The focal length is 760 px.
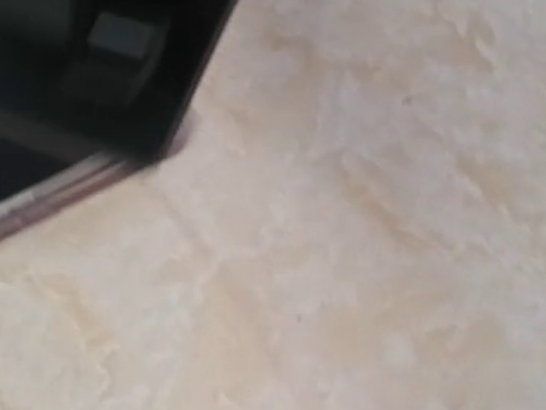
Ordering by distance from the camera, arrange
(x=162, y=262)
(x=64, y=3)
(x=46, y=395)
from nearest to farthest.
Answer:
(x=64, y=3) → (x=46, y=395) → (x=162, y=262)

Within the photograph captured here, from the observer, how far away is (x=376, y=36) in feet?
1.386

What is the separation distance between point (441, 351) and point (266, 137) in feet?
0.472

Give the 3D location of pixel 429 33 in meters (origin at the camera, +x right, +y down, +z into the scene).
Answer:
(0.088, -0.097, 0.419)

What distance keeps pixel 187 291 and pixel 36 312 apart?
7.3 centimetres

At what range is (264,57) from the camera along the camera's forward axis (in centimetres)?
42.2

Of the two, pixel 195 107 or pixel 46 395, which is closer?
pixel 46 395

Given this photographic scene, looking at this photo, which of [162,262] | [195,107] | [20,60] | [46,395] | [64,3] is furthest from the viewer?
[195,107]

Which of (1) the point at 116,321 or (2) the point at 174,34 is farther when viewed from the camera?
(1) the point at 116,321

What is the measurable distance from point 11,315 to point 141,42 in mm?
211

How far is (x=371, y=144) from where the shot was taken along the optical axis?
37.8 centimetres

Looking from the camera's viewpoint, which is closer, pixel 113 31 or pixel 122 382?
pixel 113 31

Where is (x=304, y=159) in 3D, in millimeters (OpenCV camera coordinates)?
(16, -23, 377)

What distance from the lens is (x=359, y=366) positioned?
12.22 inches

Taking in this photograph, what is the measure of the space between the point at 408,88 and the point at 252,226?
11.6 centimetres

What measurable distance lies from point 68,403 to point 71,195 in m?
0.106

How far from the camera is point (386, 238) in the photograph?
1.133ft

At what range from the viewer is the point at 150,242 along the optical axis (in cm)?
35.8

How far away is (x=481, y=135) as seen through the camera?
374 millimetres

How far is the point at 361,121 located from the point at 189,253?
113 millimetres

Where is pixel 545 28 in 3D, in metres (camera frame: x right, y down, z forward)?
(0.155, -0.101, 0.413)

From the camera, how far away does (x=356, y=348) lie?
31.5cm

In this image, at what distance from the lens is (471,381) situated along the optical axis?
0.301m
